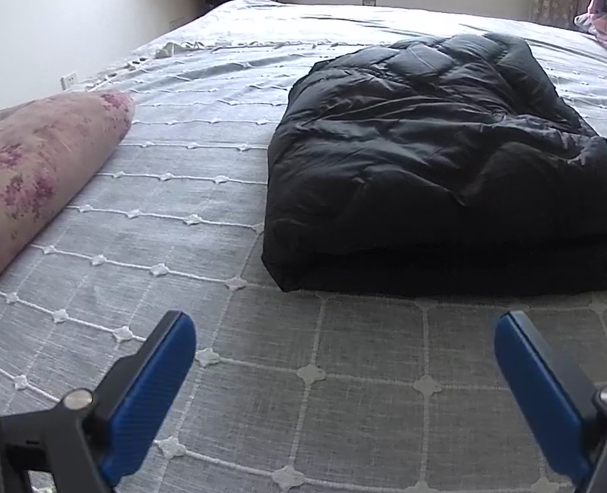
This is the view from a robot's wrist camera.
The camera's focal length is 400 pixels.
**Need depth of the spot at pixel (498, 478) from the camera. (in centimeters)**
About 15.2 cm from the camera.

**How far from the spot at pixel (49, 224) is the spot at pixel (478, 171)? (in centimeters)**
Around 36.3 cm.

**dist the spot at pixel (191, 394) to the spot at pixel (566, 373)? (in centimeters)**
18.4 cm or so.

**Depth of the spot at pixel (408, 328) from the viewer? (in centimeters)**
The camera is 22.8 cm from the spot at pixel (408, 328).

